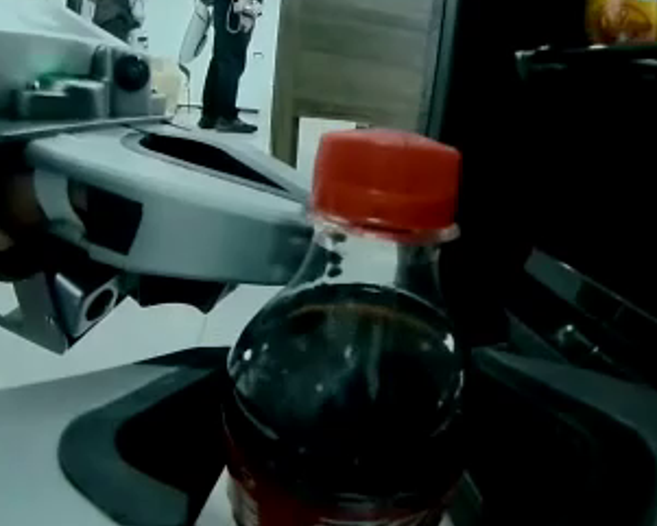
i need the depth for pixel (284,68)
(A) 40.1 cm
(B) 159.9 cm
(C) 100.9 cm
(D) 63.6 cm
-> D
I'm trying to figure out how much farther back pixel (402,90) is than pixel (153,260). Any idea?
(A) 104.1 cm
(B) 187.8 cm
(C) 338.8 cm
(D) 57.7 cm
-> D
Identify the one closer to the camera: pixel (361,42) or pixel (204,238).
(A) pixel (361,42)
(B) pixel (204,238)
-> B
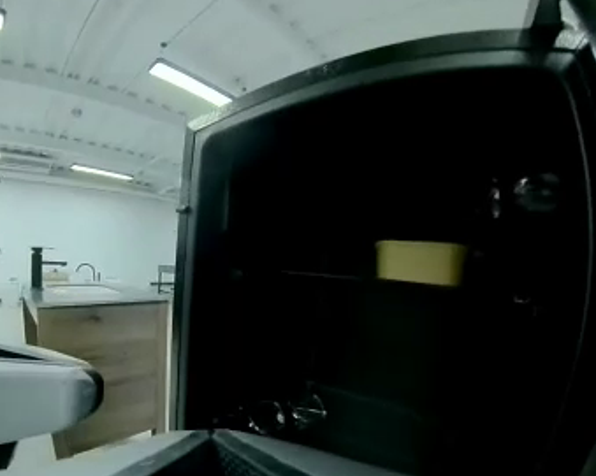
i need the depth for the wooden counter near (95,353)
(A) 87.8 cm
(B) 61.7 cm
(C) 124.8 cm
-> B
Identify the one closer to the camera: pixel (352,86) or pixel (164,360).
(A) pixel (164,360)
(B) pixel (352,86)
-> B
